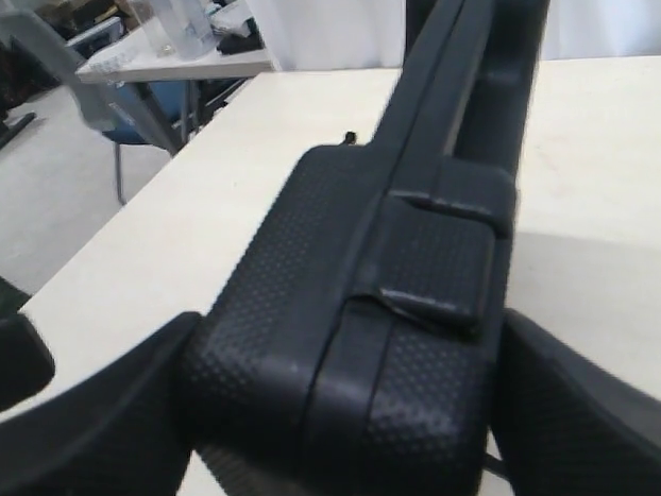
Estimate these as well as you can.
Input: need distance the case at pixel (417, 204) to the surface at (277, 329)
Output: 4 cm
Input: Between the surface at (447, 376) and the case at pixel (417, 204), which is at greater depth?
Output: The case at pixel (417, 204)
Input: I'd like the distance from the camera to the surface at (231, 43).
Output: 82 cm
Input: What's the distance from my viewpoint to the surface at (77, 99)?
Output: 125 cm
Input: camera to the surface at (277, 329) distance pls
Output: 9 cm
